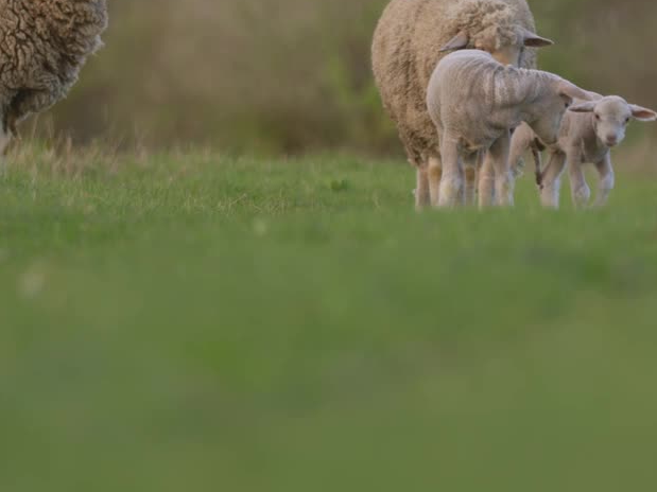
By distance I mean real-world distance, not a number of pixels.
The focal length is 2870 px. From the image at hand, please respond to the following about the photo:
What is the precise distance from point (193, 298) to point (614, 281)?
7.47 feet

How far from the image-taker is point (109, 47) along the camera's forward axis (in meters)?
63.0

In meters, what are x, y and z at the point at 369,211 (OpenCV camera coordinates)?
(0.26, -0.22, 18.01)

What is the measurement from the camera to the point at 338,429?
7.83m

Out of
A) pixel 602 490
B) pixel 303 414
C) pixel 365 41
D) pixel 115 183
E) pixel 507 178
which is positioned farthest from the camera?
pixel 365 41

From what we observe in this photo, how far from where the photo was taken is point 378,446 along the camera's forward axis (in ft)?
24.6

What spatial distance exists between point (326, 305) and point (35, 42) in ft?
43.8

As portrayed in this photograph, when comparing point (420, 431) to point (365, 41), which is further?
point (365, 41)

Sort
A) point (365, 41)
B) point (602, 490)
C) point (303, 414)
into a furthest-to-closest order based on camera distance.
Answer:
point (365, 41) > point (303, 414) > point (602, 490)

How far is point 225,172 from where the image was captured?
2810 cm

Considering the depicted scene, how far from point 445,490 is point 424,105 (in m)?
14.8

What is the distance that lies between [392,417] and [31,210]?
9.39 metres

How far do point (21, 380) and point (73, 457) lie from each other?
1.25m

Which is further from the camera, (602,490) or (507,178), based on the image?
(507,178)

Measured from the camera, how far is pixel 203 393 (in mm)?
8636

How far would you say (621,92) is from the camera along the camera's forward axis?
237 ft

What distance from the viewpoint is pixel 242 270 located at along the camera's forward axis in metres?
12.1

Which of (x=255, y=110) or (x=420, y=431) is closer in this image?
(x=420, y=431)

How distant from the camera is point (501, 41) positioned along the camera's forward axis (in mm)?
20348

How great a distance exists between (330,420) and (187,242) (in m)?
6.94

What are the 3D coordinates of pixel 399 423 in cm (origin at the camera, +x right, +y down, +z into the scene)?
(19, 49, 789)

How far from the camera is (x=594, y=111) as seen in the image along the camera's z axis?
60.9 feet

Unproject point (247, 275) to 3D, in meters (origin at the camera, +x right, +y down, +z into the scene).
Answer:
(-0.33, 0.12, 11.79)
